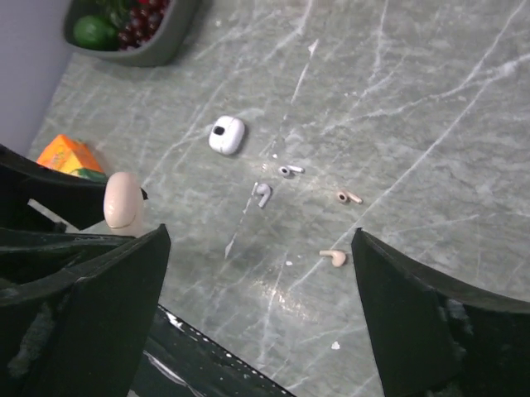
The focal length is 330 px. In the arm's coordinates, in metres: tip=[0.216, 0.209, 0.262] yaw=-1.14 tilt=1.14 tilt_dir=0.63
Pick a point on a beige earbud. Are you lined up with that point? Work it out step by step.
Beige earbud: at (337, 255)
Spot straight below the gripper: (354, 257)
Gap right in the image ≈ -0.017 m
Gap up in the image ≈ 0.002 m
Image right, in the arm's axes = (cos(yaw), sin(yaw)) = (cos(-1.14), sin(-1.14)) = (0.418, -0.909)
Image up, in the arm's axes = (-sin(yaw), cos(yaw)) = (0.909, 0.418)
Move = gap right * image right + gap up * image up = -0.017 * (0.418, -0.909) + 0.002 * (0.909, 0.418) = (-0.005, 0.016) m
New position = tip + move = (0.216, 0.209) + (-0.005, 0.016) = (0.211, 0.225) m
Length of the move = sqrt((-0.005)^2 + 0.016^2) = 0.017 m
Lined up (within 0.02 m)? 0.017 < 0.02, so yes
